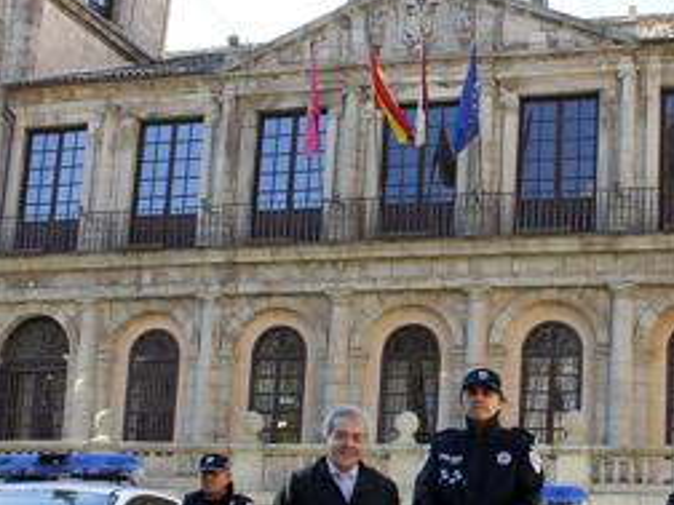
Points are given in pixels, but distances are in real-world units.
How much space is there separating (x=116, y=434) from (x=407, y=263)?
662 centimetres

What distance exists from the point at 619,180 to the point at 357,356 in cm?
571

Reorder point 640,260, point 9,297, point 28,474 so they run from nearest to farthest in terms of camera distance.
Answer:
point 28,474, point 640,260, point 9,297

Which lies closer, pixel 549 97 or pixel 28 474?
pixel 28 474

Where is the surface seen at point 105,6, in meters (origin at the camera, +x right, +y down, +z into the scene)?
(-5.37, -5.76, 36.40)

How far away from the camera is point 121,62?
36525mm

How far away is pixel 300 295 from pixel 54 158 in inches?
273

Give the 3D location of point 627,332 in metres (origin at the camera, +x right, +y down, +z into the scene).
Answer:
(4.95, 1.36, 25.21)

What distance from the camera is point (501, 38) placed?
2792cm

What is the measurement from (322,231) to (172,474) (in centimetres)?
619

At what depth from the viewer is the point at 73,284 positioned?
98.0ft

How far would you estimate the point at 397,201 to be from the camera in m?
28.0

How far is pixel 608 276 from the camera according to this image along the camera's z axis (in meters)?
25.6

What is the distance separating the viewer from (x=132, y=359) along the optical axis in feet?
96.8

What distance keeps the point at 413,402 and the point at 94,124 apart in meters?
9.19

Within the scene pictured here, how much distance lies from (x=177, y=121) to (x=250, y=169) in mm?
2189

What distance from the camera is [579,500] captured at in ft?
34.8

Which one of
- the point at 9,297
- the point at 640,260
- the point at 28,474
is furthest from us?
the point at 9,297

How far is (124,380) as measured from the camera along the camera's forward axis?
96.5ft

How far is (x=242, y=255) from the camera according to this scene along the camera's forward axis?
28314 mm

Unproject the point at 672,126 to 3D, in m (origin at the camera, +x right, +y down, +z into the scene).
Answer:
(6.03, -2.28, 26.60)
